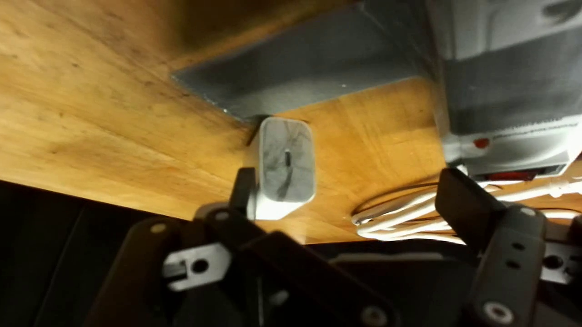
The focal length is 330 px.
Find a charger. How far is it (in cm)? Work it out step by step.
Location: (282, 167)
Edge pixels: (257, 167), (315, 175)
Size in the image = sqrt((315 - 257)^2 + (175 - 167)^2) = 59 px
Real size: about 2.8 cm
Depth = focal length * real size / size in the image = 330 * 2.8 / 59 = 15.7 cm
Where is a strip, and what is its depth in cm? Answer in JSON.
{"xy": [528, 152], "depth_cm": 12.4}
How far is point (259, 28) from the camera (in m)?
0.107
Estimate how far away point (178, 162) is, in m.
0.225
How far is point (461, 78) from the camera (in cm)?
8.6
